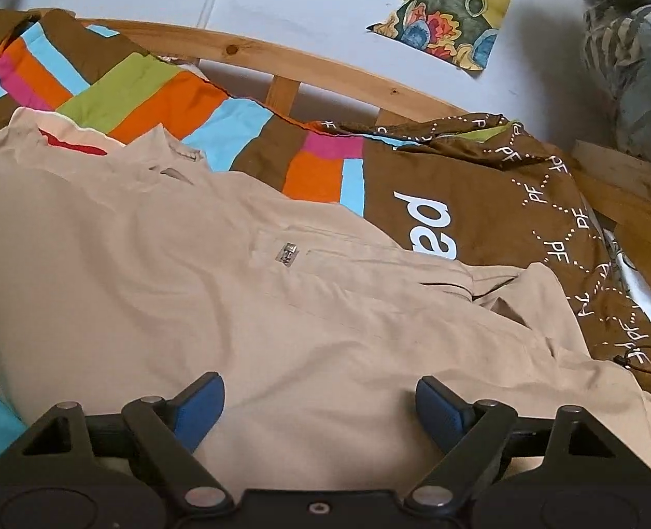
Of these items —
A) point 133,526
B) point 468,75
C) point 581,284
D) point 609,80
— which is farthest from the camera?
point 468,75

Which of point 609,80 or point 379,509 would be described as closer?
point 379,509

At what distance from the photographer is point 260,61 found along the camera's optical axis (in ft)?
1.944

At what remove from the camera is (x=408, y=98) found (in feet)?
2.019

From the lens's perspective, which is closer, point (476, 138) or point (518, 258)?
point (518, 258)

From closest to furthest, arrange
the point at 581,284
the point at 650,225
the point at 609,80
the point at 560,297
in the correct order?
the point at 560,297
the point at 581,284
the point at 650,225
the point at 609,80

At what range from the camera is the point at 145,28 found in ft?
1.817

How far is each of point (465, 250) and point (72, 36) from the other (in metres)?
0.617

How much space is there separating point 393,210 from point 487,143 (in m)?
0.228

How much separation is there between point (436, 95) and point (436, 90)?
10mm

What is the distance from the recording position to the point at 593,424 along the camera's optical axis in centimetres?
7.0

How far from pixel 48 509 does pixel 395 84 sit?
2.241 ft

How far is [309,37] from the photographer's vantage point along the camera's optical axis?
0.635m

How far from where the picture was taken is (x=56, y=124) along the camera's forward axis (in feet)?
1.189

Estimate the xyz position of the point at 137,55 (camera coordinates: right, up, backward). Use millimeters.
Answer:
(-281, 323, -479)

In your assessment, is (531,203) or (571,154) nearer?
(531,203)

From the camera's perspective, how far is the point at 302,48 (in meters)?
0.643

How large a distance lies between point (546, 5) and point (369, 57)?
40.9 centimetres

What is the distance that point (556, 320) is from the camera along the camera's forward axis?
0.823 feet

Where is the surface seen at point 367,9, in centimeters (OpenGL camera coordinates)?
(7.9, 47.9, -61.1)

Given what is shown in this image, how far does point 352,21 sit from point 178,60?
322 millimetres

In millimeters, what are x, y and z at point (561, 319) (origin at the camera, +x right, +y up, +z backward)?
(177, -38, -251)

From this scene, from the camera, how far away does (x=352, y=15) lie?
61.7 cm
